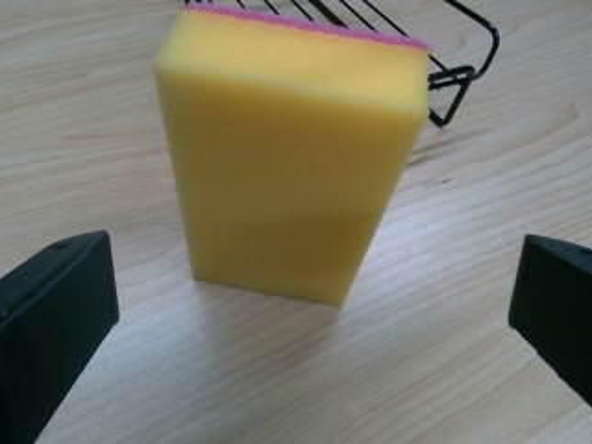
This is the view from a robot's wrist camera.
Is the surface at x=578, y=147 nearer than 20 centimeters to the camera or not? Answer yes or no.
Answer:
No
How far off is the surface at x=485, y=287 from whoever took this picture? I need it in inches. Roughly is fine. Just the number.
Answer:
8
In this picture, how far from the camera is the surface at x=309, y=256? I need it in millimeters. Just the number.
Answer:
153
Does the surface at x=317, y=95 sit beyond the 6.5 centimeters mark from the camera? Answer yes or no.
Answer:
Yes
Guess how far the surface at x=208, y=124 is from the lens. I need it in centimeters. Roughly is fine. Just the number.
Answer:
11
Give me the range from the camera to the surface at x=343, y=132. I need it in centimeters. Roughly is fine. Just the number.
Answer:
11
